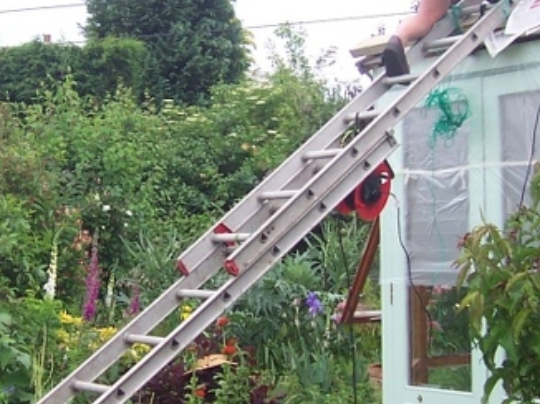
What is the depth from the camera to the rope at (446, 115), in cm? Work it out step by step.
Opposite edges: (447, 88), (447, 140)
True span across the line of sight ≈ 25.3 cm
Apparent span = 140 - 88 = 52 px
Focal length ≈ 1170 px
Depth = focal length · true span / apparent span = 1170 · 25.3 / 52 = 569.2 cm
